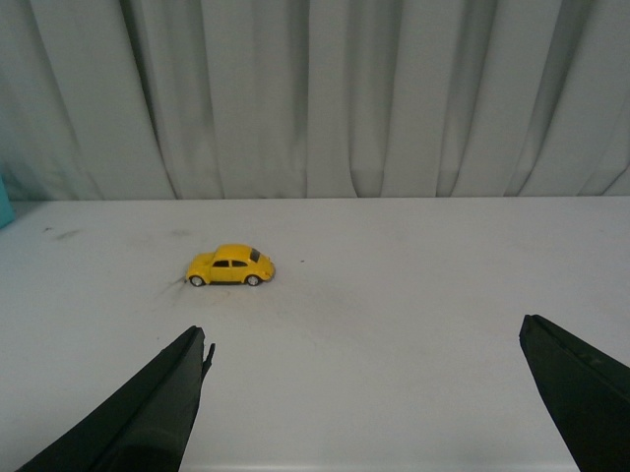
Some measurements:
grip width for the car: 5.0 centimeters
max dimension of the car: 11.1 centimeters
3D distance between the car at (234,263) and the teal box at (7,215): 46.1 centimeters
